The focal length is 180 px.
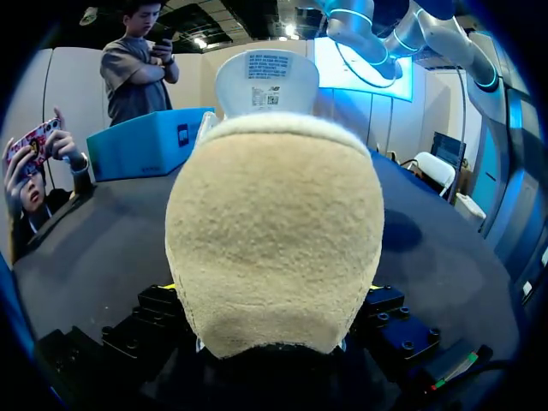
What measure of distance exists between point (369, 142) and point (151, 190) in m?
2.26

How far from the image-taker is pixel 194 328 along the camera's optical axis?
0.168ft

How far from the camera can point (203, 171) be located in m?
0.04

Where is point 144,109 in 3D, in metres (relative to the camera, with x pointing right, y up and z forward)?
(-0.546, 0.428, 0.538)

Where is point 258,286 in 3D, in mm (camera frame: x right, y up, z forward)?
(-4, -20, 45)

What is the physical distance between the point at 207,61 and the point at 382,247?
9.650ft

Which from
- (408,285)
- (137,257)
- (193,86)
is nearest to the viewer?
(408,285)

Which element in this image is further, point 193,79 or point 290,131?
point 193,79

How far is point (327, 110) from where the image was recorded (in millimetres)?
1863

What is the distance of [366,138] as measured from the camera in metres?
1.85

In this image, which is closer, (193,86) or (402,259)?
(402,259)

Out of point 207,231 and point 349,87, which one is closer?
point 207,231

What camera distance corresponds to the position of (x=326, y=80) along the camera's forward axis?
1.51 meters

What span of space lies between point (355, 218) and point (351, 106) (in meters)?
2.26

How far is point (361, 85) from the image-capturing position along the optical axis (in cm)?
131.4

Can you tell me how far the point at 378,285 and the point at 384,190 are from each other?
0.766 feet

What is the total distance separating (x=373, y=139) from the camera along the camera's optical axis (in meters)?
1.84

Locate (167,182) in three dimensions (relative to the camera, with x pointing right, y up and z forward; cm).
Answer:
(-20.3, 5.2, 30.6)

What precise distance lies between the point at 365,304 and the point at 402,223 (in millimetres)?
202

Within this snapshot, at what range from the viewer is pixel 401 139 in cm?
173.3

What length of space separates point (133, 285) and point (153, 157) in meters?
0.30

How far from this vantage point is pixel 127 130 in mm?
275

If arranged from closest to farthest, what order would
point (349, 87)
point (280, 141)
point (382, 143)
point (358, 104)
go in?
point (280, 141) < point (349, 87) < point (358, 104) < point (382, 143)
